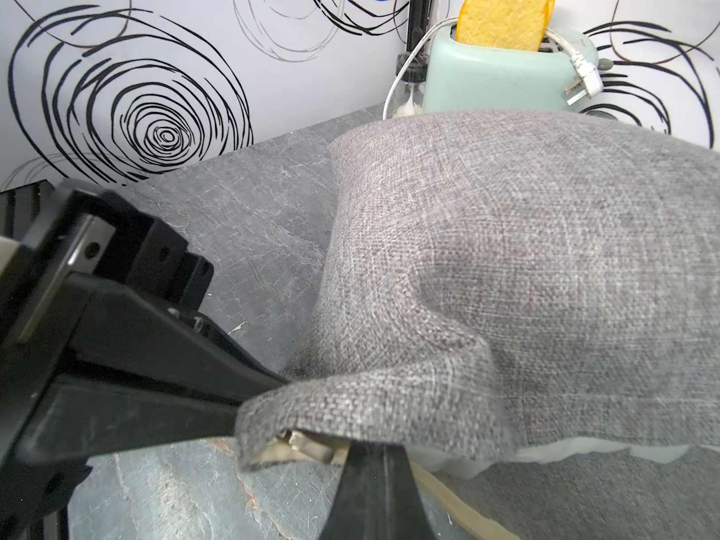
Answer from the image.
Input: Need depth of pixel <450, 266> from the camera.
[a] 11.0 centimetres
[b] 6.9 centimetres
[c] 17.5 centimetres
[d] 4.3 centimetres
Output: [a]
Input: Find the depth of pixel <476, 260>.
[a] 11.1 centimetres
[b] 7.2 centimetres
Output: [a]
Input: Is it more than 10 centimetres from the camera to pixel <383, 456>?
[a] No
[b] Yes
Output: [a]
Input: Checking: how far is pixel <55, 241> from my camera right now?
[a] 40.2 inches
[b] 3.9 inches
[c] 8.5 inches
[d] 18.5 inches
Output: [b]
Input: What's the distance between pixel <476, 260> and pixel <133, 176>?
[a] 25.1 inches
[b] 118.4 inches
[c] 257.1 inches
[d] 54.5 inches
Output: [a]
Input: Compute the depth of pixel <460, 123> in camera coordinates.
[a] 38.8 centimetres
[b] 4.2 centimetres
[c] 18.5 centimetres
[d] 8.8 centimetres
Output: [c]
